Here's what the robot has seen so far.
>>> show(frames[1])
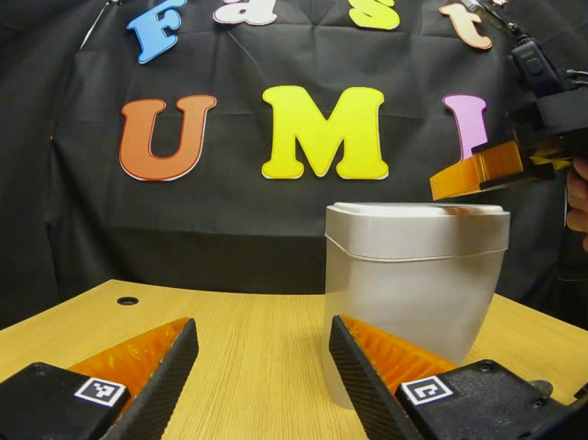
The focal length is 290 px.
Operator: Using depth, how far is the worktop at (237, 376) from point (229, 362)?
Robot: About 1.6in.
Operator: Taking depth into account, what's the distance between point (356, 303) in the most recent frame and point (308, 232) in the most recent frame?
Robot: About 17.7in.
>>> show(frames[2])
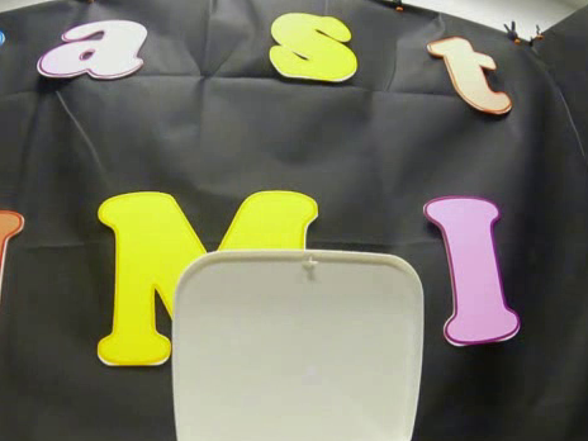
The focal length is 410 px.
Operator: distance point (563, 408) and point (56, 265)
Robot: About 36.0in.
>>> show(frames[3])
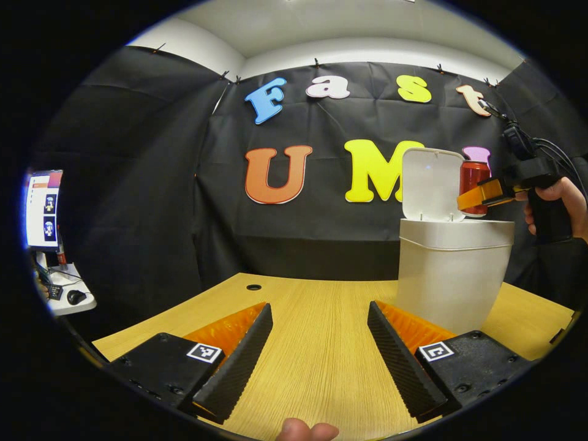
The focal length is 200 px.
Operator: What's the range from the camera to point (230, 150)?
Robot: About 30.9in.
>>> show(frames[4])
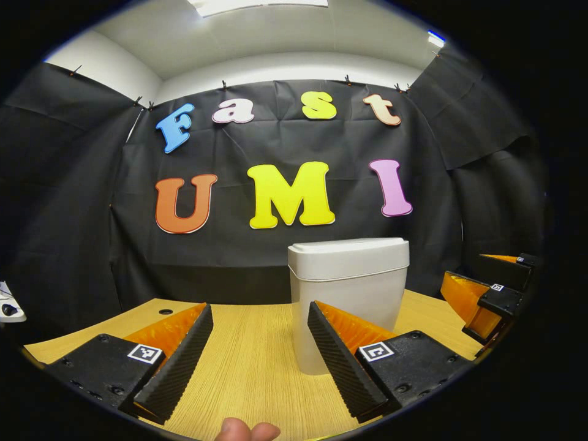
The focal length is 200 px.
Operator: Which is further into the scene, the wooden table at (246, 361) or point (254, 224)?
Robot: Point (254, 224).
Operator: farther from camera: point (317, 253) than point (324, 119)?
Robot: No.
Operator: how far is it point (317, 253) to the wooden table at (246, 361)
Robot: About 12.2in.
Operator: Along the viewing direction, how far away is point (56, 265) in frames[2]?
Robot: About 20.0in.
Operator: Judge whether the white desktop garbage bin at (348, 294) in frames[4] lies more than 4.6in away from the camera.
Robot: Yes.
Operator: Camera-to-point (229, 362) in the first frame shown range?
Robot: About 14.9in.
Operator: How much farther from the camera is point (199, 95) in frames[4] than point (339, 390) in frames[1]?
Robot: 20.1in.
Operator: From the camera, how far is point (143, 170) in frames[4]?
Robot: About 26.2in.
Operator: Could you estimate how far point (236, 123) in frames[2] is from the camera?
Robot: About 26.8in.
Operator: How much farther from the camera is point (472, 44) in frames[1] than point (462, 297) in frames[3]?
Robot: 18.2in.
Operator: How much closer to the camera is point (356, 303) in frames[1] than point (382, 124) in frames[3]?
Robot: 16.6in.
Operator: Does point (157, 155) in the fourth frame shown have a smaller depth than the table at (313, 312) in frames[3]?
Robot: No.
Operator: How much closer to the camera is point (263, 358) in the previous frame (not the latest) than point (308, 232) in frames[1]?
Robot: 17.1in.
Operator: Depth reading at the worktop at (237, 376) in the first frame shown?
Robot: About 13.6in.
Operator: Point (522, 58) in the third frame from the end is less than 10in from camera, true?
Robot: No.
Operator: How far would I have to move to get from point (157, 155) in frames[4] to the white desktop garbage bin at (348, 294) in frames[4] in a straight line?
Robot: About 38.5in.
